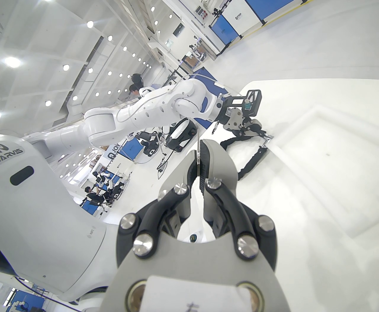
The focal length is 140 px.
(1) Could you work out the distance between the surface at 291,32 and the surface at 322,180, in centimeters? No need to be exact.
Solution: The distance of the surface at 291,32 from the surface at 322,180 is about 300 cm.
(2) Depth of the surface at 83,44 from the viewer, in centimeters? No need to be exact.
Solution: The surface at 83,44 is at a depth of 355 cm.
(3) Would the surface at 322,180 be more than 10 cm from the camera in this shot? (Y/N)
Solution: Y
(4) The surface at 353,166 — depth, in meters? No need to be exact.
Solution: The surface at 353,166 has a depth from the camera of 0.24 m.
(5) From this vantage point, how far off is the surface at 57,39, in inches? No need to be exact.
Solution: The surface at 57,39 has a depth from the camera of 112 in.
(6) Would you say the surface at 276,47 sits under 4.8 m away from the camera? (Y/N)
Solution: Y
